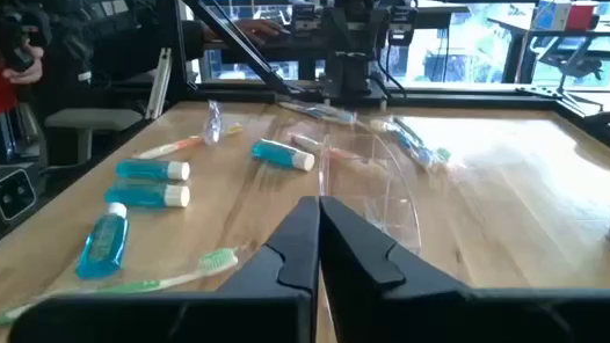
(1) Please find the distance between the toothbrush at (218, 261) and the gripper's fingertips.
Solution: 23.3 cm
(2) Along the line the hand is pointing, how far ahead of the fingertips does the white cap at (175, 192) lie?
Solution: 27.3 cm
(3) For the next grasp on the white cap at (175, 192), shift left or shift right?
Solution: left
